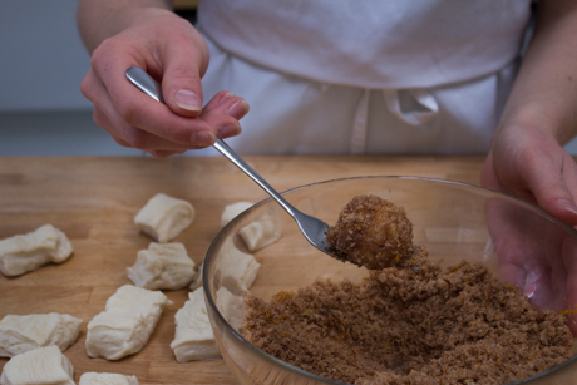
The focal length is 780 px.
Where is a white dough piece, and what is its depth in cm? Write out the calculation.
Pixel: (124, 322)
Opposite edges: (90, 356), (159, 291)
Apparent size = sqrt((159 - 90)**2 + (356 - 291)**2) = 95 px
Physical size ~ 5.3 cm
Depth = focal length * physical size / apparent size = 780 * 5.3 / 95 = 43.5 cm
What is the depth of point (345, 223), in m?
0.396
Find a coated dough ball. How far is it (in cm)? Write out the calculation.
Pixel: (373, 233)
Opposite edges: (330, 227), (412, 242)
Apparent size = sqrt((412 - 330)**2 + (242 - 227)**2) = 83 px
Physical size ~ 4.2 cm
Depth = focal length * physical size / apparent size = 780 * 4.2 / 83 = 39.5 cm
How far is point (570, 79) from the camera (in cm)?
54.6
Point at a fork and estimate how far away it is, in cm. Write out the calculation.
Pixel: (300, 217)
Opposite edges: (129, 69), (345, 260)
Apparent size = sqrt((345 - 129)**2 + (260 - 69)**2) = 288 px
Physical size ~ 15.6 cm
Depth = focal length * physical size / apparent size = 780 * 15.6 / 288 = 42.2 cm
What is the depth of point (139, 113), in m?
0.391
